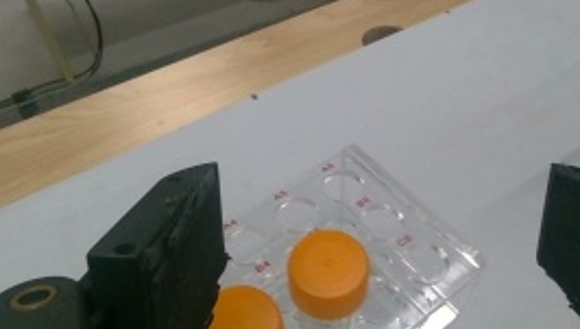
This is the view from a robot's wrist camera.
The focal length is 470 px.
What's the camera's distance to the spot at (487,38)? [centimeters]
approximately 39.1 centimeters

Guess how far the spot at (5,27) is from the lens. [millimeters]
approximately 1814 millimeters

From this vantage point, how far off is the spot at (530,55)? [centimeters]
approximately 37.2 centimeters

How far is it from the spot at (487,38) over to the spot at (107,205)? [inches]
approximately 12.6 inches

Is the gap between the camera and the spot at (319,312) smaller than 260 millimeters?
yep

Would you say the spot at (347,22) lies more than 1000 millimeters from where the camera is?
nope

